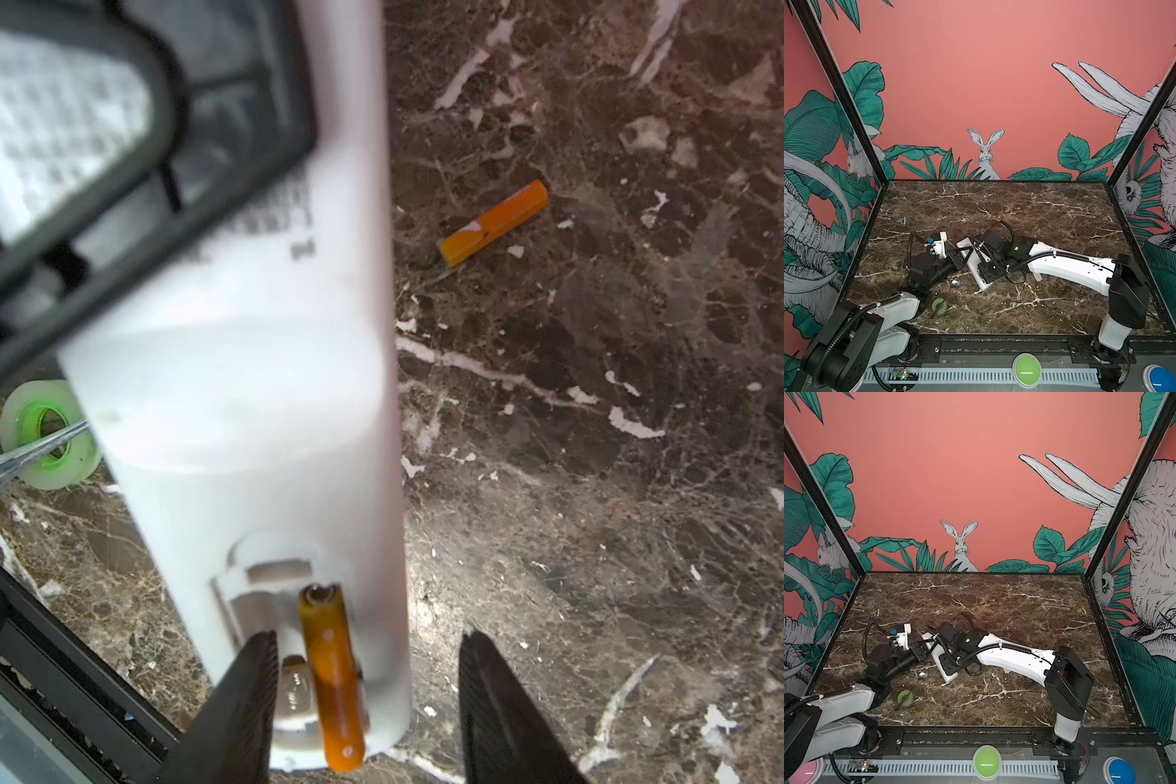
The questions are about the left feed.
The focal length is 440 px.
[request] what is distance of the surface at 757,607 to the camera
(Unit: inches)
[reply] 7.1 in.
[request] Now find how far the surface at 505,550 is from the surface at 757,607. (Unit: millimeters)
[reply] 96 mm.
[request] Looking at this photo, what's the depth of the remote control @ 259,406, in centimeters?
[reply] 6.3 cm.
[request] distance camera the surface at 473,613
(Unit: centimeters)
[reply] 19.4 cm.
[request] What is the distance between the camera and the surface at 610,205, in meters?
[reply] 0.177 m.
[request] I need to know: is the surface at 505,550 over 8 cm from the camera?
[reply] Yes.
